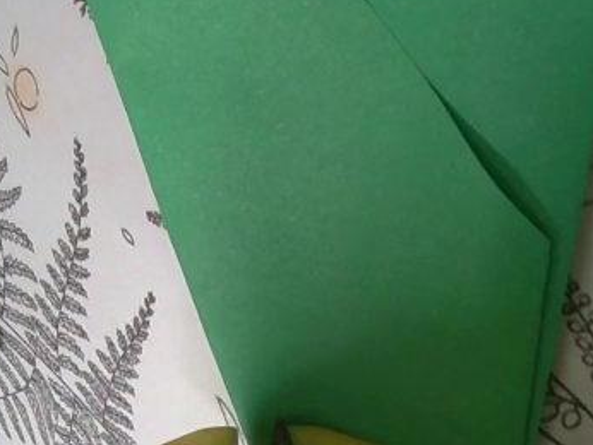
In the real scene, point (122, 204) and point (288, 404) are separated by 4 cm, point to point.
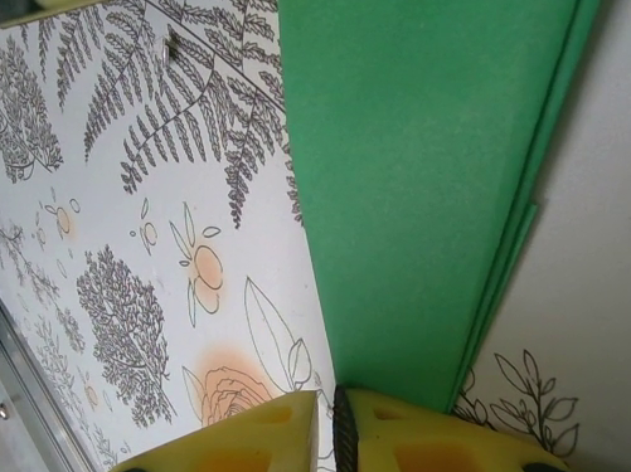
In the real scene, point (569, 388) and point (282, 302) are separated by 5 cm, point to point.
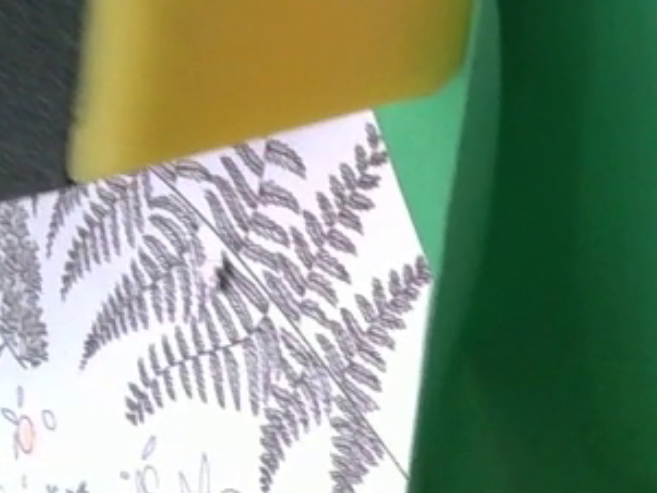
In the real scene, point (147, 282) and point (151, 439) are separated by 3 cm, point to point.
